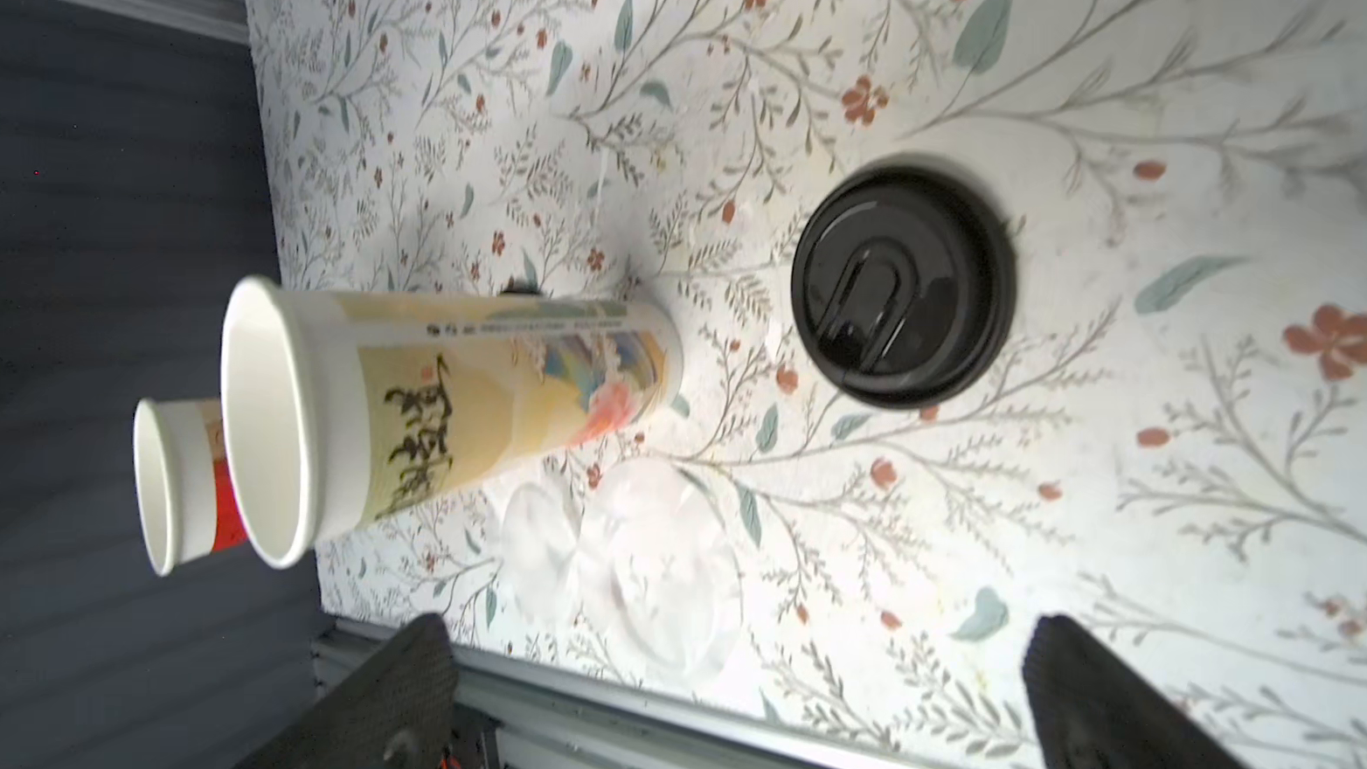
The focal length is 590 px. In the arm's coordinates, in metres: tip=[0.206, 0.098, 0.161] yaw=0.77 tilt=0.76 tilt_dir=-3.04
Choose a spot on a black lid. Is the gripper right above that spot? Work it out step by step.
Black lid: at (906, 258)
Spot straight below the gripper: (1000, 457)
Error right in the picture: about -0.029 m
Error up in the picture: about 0.069 m
Picture right, in the arm's axes = (cos(yaw), sin(yaw)) = (cos(0.77), sin(0.77)) = (0.718, 0.696)
Picture up, in the arm's axes = (-sin(yaw), cos(yaw)) = (-0.696, 0.718)
Move = error right * picture right + error up * picture up = -0.029 * (0.718, 0.696) + 0.069 * (-0.696, 0.718) = (-0.069, 0.029) m
Goal = tip + move = (0.206, 0.098) + (-0.069, 0.029) = (0.137, 0.127) m
Distance to move = sqrt((-0.069)^2 + 0.029^2) = 0.075 m
Lined up (within 0.02 m)? 0.075 >= 0.02, so no
